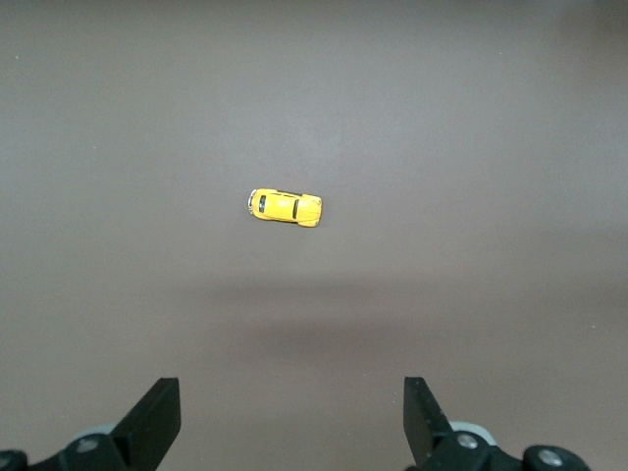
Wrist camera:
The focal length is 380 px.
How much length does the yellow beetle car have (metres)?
0.111 m.
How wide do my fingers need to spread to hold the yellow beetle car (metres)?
0.044 m.
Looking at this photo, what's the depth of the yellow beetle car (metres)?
0.562 m.
